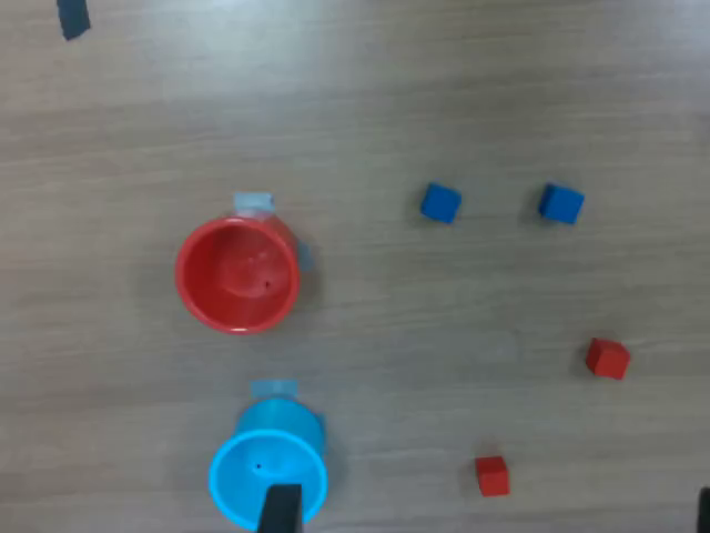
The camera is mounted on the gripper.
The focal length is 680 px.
If a laser pointer's dot moved from the blue cube at (x=442, y=200) to the red cup on a screen displaying this picture, would it travel right or left?
Options: left | right
=> left
If this shot were printed on clear film and looked at from the back, would the small red cube at (x=607, y=355) appear on the right or left of the red cup?
Options: left | right
=> left
Suppose a gap were cut just big enough for the red cup to drop through. Could the blue cube at (x=442, y=200) be dropped through it?
Options: no | yes
=> yes
If this photo were flipped left-to-right, on which side would the small red cube at (x=607, y=355) appear, right or left?
Options: right | left
=> left
Which would be harder to squeeze onto a nearly full shelf, the red cup or the small red cube at (x=607, y=355)?
Options: the small red cube | the red cup
=> the red cup
